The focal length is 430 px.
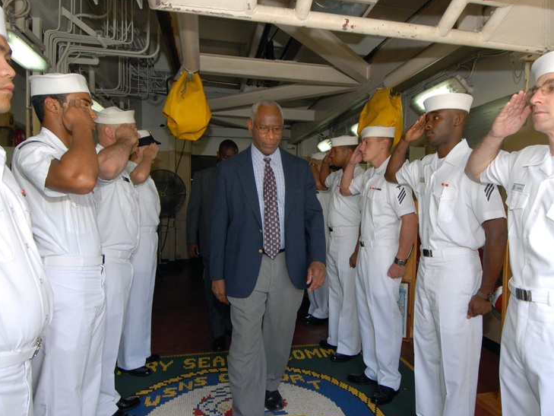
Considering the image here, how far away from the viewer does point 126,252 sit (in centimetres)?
347

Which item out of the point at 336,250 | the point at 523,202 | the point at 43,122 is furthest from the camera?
the point at 336,250

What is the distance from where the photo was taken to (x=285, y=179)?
9.47 ft

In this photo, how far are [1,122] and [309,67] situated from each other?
377 centimetres

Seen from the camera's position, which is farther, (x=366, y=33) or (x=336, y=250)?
(x=336, y=250)

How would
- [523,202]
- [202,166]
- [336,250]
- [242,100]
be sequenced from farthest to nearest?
[202,166], [242,100], [336,250], [523,202]

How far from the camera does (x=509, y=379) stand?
196 centimetres

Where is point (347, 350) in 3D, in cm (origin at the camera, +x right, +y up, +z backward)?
(74, -150, -439)

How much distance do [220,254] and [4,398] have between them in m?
1.49

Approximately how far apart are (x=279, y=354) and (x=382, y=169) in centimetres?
191

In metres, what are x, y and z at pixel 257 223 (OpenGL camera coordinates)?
(-0.12, -0.10, -2.74)

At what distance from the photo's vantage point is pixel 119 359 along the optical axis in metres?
3.98

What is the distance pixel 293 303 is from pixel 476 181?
1.39 m

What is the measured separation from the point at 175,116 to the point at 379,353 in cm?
293

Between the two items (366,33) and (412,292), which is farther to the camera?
(412,292)

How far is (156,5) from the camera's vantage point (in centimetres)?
244

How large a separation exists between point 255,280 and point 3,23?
176cm

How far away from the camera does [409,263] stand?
15.9ft

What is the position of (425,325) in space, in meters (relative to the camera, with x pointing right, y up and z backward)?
(0.99, -0.78, -2.77)

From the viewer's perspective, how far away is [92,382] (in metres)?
2.46

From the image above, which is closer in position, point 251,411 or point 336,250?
point 251,411

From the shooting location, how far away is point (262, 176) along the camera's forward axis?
287 cm

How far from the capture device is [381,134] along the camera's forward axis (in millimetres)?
4029
